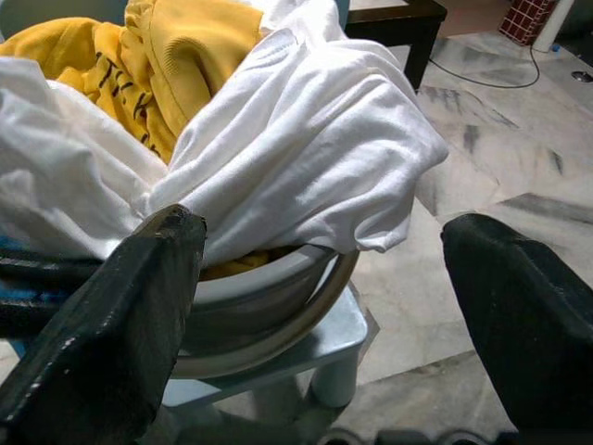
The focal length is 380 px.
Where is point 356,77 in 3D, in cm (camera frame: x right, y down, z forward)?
(3.9, -9.2, 24.6)

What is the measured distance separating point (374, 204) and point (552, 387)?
16.7 cm

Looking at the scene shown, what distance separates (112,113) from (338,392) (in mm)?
584

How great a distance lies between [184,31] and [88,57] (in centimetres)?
10.5

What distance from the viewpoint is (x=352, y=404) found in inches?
28.16

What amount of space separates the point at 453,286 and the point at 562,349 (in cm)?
4.0

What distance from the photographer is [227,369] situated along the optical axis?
1.014 feet

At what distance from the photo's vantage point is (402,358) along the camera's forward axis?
2.549 feet

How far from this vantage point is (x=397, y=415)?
2.322 ft

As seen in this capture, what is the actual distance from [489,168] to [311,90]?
108.8 centimetres

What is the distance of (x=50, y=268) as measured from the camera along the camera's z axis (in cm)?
18.3

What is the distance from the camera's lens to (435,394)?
736 millimetres

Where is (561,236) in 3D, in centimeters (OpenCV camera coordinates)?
(70.7, 4.9, 99.7)

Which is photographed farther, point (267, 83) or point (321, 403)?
point (321, 403)

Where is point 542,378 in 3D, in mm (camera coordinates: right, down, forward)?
(43, 28, 65)

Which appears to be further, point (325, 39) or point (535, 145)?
point (535, 145)

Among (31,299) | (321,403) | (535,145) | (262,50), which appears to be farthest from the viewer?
(535,145)

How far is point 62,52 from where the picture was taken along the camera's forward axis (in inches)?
11.18

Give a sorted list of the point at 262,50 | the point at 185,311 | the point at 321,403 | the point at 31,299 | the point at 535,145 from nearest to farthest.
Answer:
the point at 185,311, the point at 31,299, the point at 262,50, the point at 321,403, the point at 535,145

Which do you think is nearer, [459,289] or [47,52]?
[459,289]

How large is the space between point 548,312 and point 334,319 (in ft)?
1.518

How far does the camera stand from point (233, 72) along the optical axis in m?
0.233

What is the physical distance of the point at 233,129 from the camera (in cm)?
20.4
